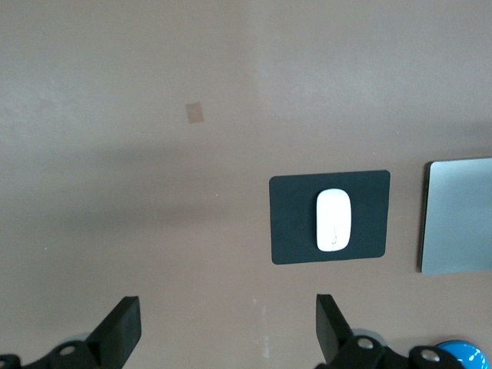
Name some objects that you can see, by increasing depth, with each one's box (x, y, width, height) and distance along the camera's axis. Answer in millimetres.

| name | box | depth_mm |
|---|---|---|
| white computer mouse | [317, 188, 34, 63] | 499 |
| black mouse pad | [269, 171, 121, 93] | 506 |
| silver laptop | [421, 158, 71, 116] | 531 |

